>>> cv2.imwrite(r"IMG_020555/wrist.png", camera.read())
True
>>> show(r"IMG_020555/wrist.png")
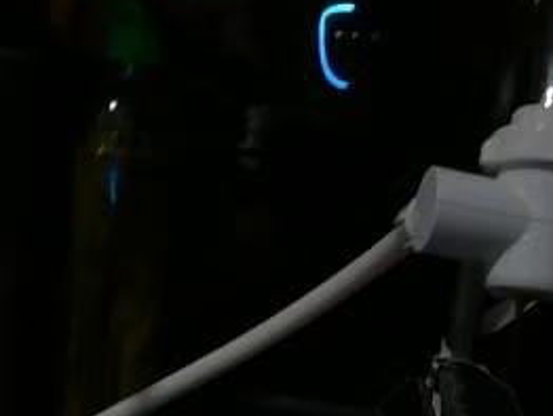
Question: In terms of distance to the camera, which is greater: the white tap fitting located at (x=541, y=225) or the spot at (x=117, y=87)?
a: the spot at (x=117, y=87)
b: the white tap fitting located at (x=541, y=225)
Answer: a

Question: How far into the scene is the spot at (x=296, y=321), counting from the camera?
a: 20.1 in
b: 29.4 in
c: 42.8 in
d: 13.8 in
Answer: d

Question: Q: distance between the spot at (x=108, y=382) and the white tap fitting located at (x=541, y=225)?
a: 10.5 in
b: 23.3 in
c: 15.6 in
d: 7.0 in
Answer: a

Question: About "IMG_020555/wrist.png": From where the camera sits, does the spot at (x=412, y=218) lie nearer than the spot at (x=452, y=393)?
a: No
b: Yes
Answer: a

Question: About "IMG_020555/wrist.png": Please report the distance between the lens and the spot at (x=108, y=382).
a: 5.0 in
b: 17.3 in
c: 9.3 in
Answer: b

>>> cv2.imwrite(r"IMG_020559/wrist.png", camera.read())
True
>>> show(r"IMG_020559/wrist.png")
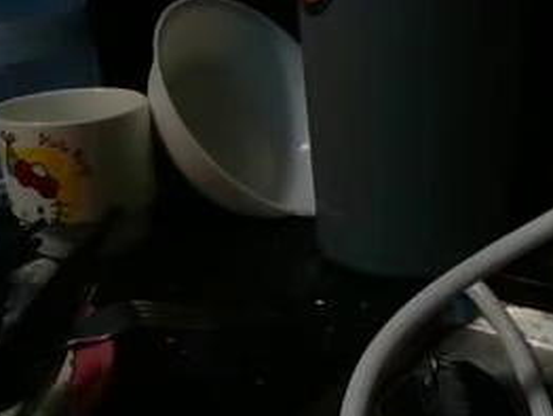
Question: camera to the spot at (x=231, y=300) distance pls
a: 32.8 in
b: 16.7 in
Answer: b

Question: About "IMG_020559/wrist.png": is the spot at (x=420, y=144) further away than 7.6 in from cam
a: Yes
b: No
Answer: a

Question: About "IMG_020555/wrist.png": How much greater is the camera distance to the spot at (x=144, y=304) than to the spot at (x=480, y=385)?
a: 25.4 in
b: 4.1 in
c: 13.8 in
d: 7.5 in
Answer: c

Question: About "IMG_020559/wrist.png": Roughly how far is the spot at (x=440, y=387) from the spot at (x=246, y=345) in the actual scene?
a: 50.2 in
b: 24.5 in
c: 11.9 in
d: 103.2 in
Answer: c

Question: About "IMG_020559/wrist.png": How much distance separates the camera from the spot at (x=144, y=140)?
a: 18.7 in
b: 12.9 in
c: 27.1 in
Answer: a

